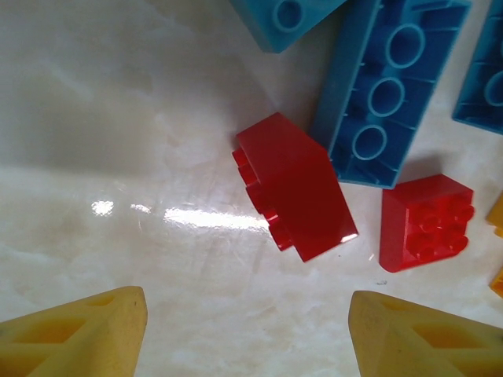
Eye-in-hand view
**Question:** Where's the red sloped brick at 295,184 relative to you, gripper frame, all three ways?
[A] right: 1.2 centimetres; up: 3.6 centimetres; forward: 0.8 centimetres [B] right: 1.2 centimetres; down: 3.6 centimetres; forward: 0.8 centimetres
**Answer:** A

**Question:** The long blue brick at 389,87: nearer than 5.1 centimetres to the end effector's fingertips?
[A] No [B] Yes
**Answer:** A

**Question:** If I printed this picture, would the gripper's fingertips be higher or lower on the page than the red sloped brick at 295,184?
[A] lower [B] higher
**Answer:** A

